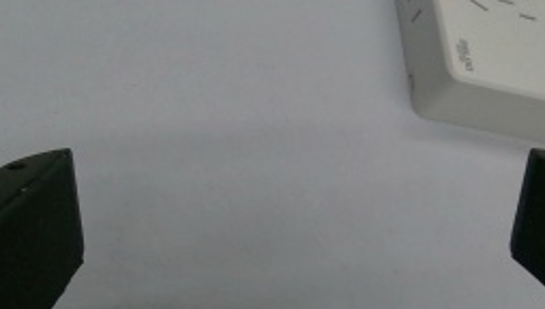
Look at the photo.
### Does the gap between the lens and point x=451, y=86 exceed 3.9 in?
yes

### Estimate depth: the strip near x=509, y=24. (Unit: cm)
Depth: 18.9 cm.

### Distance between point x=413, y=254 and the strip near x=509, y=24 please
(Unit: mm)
Around 105 mm, point to point.

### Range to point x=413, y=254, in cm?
Maybe 15.3 cm.

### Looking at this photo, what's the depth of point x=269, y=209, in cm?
Roughly 14.7 cm.

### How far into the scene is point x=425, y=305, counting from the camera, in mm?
Maybe 145 mm.

